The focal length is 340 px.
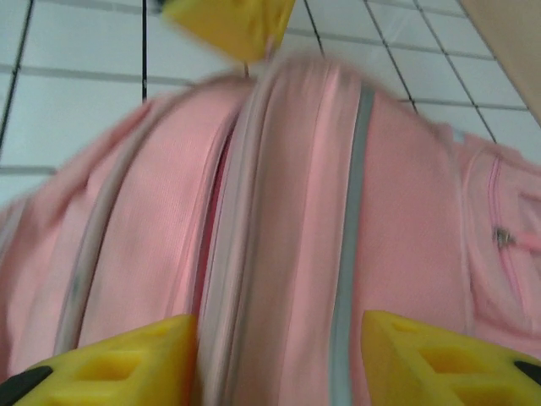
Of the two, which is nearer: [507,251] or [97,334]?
[97,334]

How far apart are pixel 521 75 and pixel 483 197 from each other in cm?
40.1

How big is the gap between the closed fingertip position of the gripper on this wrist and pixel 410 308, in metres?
0.09

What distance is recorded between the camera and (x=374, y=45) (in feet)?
1.42

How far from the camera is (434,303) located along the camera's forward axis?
0.16m

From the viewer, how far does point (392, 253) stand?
0.15 m

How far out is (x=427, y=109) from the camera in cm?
39.7

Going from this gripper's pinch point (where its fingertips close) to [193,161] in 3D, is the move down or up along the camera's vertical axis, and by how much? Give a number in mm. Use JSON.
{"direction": "up", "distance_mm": 53}

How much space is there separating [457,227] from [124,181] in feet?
0.56

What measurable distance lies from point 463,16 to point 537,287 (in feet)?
1.70

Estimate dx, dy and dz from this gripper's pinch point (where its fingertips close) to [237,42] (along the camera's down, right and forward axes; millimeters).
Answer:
(-96, -14, 31)

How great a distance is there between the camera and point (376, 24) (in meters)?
0.46

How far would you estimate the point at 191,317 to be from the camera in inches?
3.48

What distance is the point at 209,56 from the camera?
0.34 meters

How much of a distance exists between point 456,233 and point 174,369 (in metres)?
0.17

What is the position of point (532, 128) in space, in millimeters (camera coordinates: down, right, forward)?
(-103, 348, 437)

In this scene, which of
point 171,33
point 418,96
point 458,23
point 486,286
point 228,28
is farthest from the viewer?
point 458,23

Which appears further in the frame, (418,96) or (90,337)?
(418,96)

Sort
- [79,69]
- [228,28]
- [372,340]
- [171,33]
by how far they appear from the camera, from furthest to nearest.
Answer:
[171,33]
[79,69]
[228,28]
[372,340]

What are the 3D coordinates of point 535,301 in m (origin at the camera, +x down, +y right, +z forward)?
(0.056, 0.157, 0.196)

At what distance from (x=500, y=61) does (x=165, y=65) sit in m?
0.49

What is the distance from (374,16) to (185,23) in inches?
17.24

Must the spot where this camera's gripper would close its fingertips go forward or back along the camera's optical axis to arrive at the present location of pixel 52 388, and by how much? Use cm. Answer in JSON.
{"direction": "back", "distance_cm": 3.5}

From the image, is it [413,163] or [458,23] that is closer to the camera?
[413,163]

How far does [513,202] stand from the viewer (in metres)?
0.23

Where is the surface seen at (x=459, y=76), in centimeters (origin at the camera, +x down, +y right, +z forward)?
(-17.8, 25.9, 45.2)

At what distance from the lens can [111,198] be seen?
13.9 cm
